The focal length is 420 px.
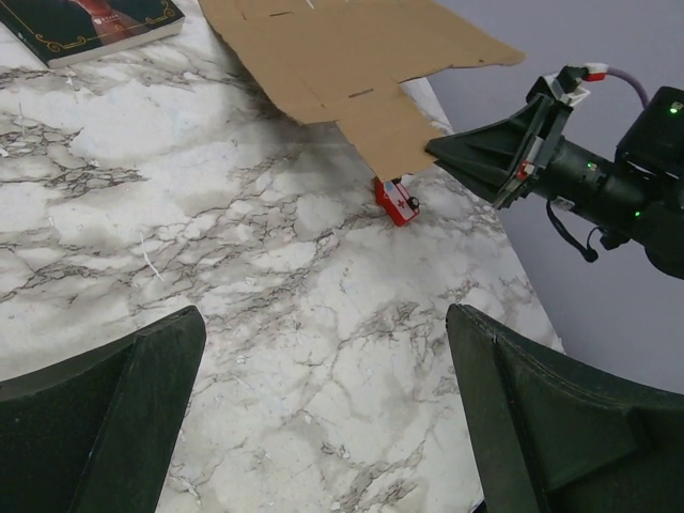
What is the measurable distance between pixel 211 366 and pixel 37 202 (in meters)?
0.16

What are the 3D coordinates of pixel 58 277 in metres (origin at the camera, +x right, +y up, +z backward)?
(-0.186, -0.010, -0.268)

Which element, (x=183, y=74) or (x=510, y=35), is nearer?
(x=183, y=74)

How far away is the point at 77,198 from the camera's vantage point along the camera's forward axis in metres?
0.29

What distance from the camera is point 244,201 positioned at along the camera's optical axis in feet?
1.27

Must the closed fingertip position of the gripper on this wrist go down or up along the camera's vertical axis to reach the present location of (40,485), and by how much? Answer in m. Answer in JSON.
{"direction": "down", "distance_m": 0.019}

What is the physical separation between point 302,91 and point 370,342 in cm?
25.9

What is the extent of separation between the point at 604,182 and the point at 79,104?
0.45m

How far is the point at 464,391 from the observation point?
0.13 m

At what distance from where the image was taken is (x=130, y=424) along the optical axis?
0.319 feet

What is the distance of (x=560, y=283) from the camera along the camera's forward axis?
2.271ft

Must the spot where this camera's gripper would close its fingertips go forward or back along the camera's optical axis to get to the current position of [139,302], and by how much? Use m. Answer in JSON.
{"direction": "forward", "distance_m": 0.144}

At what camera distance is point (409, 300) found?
47.6 centimetres

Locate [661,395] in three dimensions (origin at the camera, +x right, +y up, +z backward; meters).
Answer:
(0.052, -0.022, -0.068)

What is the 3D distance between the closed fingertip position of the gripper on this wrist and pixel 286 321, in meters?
0.22

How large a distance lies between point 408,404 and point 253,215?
23.6 cm

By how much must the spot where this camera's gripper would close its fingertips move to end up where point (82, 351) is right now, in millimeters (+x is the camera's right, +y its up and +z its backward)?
(-158, -37, -111)

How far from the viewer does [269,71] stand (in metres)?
0.43

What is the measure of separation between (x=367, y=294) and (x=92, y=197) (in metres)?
0.26

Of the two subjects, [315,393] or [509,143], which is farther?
[509,143]

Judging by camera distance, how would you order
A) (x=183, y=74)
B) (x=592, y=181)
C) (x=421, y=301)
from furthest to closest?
(x=421, y=301) → (x=183, y=74) → (x=592, y=181)

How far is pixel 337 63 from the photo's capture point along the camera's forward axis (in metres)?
0.45

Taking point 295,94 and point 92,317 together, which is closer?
point 92,317

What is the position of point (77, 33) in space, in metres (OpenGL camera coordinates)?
(-0.219, 0.186, -0.338)

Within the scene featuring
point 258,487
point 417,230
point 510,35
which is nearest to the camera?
point 258,487

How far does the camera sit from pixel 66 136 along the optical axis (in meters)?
0.31

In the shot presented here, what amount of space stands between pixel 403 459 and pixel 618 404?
35.6 cm
